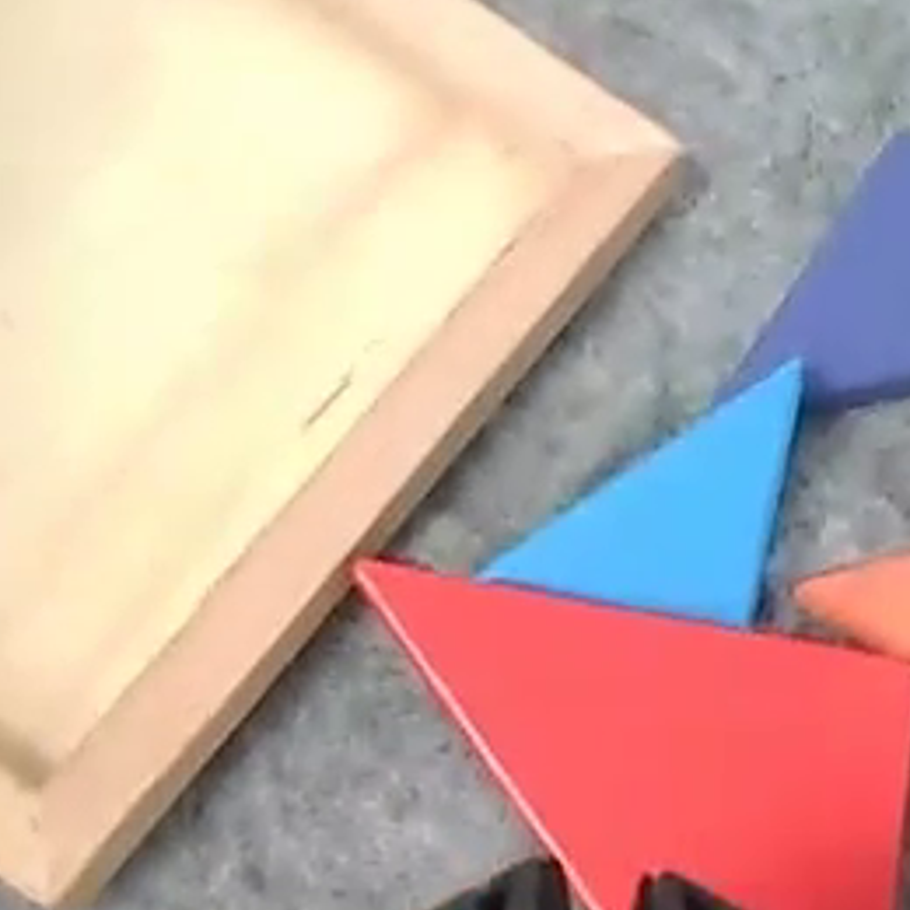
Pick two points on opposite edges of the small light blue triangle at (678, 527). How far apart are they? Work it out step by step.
Physical size ≈ 2.4 cm
Edge pixels: (634, 463), (745, 625)
Size in the image = √((745 - 634)² + (625 - 463)²) = 196 px
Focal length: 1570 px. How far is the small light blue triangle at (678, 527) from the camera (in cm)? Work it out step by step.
Depth = focal length × physical size / size in the image = 1570 × 2.4 / 196 = 19.2 cm
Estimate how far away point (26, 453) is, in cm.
19.3
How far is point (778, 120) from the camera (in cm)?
21.6
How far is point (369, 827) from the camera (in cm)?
18.7
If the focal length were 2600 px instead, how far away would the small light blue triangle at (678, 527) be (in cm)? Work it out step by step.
Depth = focal length × physical size / size in the image = 2600 × 2.4 / 196 = 31.8 cm
